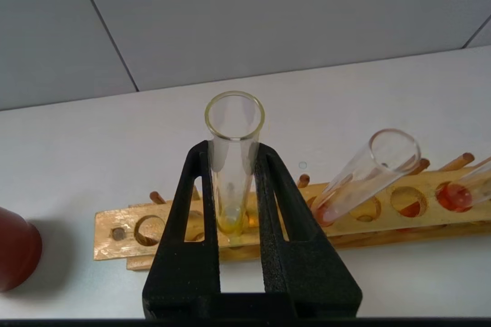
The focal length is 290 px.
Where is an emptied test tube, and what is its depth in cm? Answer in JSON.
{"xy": [385, 160], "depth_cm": 11.9}
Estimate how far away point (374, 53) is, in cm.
35.4
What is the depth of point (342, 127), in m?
0.329
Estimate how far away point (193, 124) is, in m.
0.354
